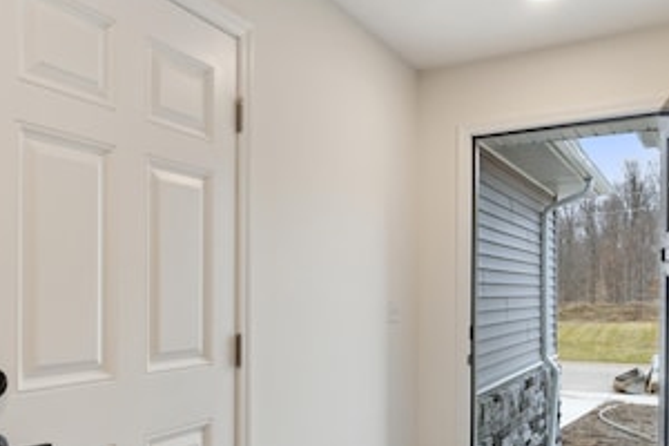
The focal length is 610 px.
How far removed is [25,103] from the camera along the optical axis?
141 cm

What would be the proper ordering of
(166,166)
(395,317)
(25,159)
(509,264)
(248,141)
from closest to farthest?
(25,159)
(166,166)
(248,141)
(395,317)
(509,264)

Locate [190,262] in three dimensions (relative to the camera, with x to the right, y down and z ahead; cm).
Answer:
(-45, 12, 186)

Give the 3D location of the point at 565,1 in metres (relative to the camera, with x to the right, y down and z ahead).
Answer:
(0.98, -0.94, 2.74)

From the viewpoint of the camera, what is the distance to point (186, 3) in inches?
74.7

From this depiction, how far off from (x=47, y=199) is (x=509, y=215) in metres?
3.55

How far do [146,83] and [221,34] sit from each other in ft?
1.37

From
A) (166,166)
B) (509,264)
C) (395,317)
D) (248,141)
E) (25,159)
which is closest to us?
(25,159)

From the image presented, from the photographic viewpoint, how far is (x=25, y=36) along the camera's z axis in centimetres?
143

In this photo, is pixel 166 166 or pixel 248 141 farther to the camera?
pixel 248 141

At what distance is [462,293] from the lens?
3.33 meters

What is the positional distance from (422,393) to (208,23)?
2.30 m

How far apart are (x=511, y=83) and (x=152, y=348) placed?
2.42 metres

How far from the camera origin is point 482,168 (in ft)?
12.6

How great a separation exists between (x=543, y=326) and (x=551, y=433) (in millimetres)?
891

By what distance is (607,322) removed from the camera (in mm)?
4920

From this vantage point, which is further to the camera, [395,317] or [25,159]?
[395,317]

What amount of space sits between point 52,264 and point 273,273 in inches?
37.0

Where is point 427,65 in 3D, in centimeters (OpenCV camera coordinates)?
(51, -86, 351)

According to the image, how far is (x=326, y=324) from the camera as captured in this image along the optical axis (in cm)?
259

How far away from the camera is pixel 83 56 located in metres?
1.56

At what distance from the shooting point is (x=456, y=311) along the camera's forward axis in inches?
131

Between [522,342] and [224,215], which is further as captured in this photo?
[522,342]
